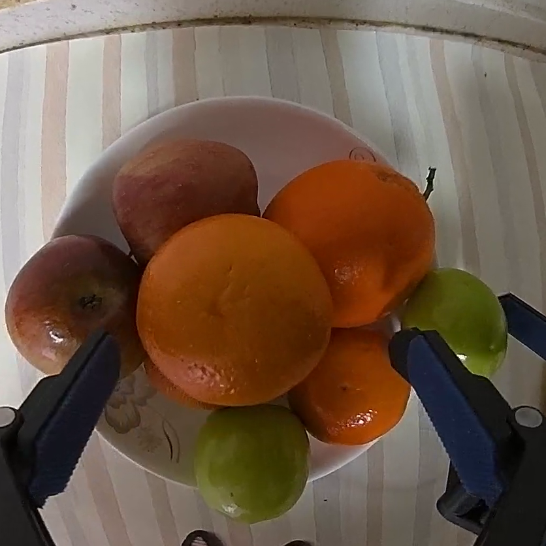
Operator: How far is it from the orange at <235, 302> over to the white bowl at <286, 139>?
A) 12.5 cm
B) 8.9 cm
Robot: A
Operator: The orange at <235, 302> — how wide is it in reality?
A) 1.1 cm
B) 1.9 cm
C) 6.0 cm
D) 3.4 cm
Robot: C
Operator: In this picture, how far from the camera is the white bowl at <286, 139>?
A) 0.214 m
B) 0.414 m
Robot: A
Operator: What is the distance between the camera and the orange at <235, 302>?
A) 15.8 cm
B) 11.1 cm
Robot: B
